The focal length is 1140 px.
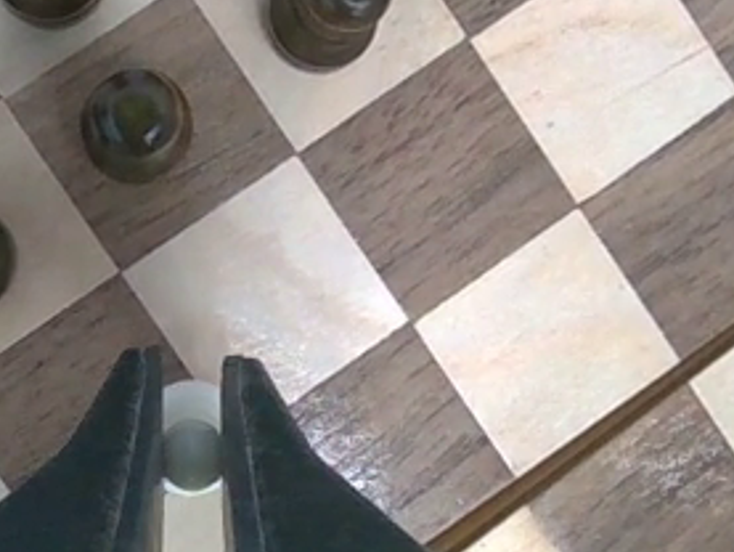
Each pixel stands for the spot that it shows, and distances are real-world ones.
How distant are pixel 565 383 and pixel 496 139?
0.124ft

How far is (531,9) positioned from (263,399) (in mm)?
81

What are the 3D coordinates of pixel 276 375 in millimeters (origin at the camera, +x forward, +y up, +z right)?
(166, -14, -14)

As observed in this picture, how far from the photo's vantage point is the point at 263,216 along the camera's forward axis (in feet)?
0.539

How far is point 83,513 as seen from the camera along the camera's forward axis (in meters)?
0.089

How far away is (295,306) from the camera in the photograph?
0.166 m

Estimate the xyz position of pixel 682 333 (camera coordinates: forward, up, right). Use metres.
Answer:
(0.179, -0.008, 0.046)

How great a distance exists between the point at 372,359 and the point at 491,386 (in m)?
0.018

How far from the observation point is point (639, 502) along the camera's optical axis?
0.179 m

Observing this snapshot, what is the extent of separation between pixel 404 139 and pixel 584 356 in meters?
0.042

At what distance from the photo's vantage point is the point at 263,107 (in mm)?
164

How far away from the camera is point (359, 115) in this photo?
6.57 inches

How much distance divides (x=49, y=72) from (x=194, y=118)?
0.022 m

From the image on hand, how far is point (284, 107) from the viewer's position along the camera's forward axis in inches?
6.48

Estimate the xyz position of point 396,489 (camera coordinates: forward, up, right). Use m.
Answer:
(0.170, -0.031, 0.004)

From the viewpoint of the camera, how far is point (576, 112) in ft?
0.571

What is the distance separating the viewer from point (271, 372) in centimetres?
16.6

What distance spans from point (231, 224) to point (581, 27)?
0.060 m
